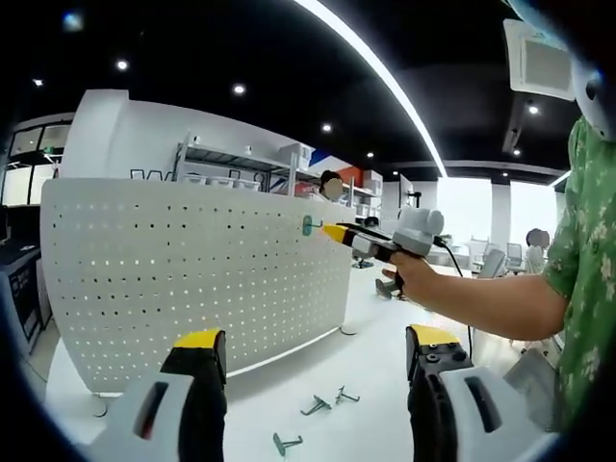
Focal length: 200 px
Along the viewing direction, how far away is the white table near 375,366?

39.6 centimeters

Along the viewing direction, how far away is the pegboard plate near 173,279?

25.1 centimeters

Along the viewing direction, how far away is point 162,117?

177.0 centimeters

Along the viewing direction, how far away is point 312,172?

309.4 centimeters

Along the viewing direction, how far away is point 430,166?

456.9 centimeters

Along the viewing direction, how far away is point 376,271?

139.1 centimeters

